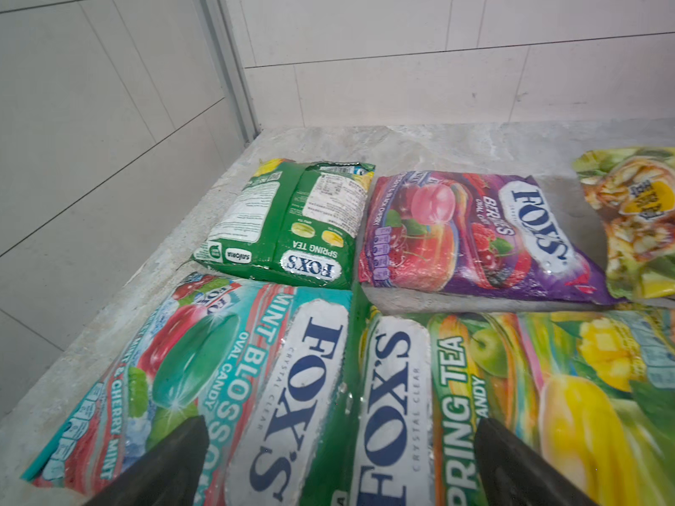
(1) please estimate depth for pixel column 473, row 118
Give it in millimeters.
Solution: 427
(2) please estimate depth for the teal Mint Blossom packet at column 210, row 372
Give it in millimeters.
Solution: 139
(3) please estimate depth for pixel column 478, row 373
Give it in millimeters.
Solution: 120
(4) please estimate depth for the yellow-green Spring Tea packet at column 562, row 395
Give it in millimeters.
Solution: 111
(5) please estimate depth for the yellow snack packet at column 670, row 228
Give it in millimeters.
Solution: 161
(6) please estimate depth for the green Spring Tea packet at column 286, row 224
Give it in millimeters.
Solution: 223
